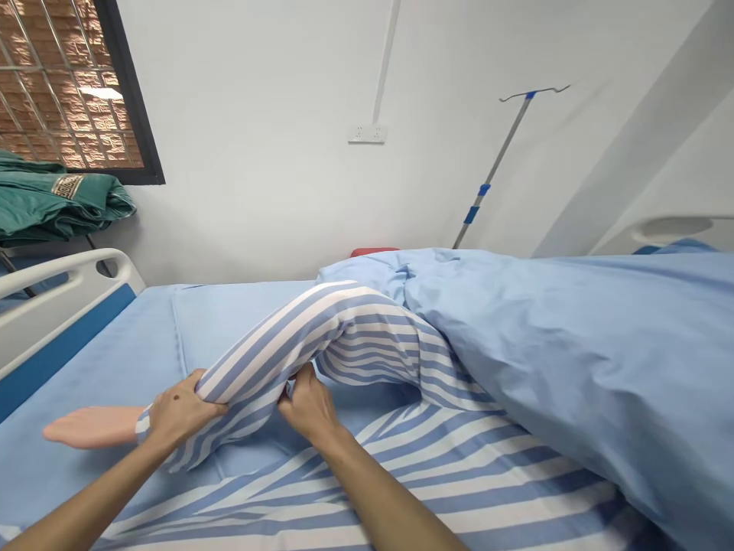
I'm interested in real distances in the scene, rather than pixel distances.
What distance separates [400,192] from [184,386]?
136.0 cm

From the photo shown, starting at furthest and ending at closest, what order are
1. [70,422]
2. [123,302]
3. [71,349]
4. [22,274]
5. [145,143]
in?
[145,143] → [123,302] → [71,349] → [22,274] → [70,422]

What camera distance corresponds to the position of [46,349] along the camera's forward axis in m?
0.32

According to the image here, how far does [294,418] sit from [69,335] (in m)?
0.62

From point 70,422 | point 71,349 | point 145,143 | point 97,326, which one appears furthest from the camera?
point 145,143

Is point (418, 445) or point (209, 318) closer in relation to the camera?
point (418, 445)

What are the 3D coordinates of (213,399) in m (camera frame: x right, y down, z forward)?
(-0.213, 0.238, 0.290)

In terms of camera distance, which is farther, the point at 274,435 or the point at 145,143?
the point at 145,143

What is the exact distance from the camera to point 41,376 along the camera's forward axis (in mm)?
307

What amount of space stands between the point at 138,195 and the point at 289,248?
838 mm

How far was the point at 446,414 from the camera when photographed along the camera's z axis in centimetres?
43.3

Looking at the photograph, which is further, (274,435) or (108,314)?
(108,314)

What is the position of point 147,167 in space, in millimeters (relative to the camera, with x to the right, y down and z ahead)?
(-1005, -688, 848)

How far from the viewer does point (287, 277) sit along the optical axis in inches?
49.21

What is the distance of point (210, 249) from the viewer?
1.05 meters

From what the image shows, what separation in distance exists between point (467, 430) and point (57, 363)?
0.82 m

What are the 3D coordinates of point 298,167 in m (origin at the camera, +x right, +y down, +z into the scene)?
(-0.320, -0.681, 1.086)

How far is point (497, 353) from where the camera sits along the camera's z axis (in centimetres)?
38.0

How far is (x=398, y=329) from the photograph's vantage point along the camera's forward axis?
1.167 ft

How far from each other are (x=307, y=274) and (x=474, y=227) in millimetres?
910

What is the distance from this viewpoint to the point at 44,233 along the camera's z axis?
54.8 cm

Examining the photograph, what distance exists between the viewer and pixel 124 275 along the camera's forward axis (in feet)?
2.01

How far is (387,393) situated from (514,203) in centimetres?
126.2
